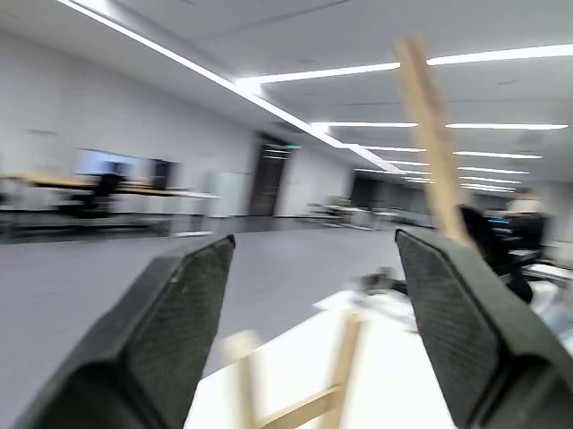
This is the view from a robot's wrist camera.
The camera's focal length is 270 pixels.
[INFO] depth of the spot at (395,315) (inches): 34.0
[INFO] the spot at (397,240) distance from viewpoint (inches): 3.8
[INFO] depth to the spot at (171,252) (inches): 2.8
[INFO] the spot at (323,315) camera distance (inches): 34.3
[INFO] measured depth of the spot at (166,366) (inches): 2.3
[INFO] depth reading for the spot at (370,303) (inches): 36.1
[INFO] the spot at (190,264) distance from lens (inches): 2.7
